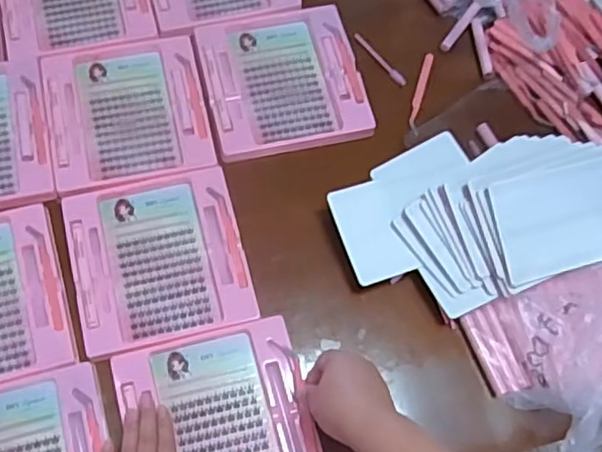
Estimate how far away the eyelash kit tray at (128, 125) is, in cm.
76.1
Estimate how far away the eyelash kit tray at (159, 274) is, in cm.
70.1
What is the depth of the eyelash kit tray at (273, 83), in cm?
78.1
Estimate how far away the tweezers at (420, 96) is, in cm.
77.9
